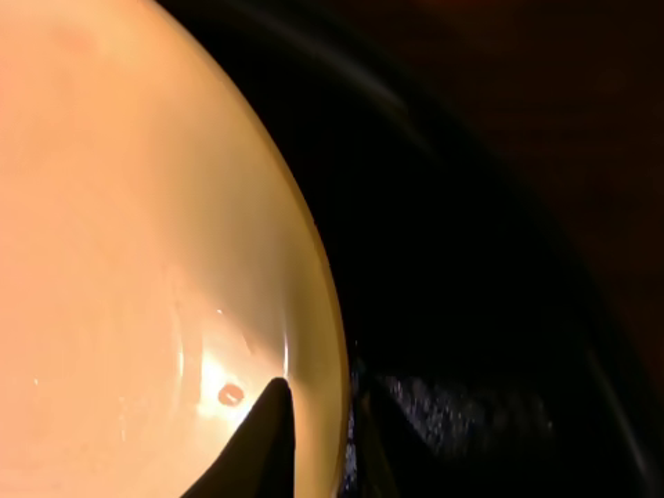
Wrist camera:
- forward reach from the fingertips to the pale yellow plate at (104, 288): 2.2 cm.
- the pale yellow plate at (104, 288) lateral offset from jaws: Left: 5.0 cm.
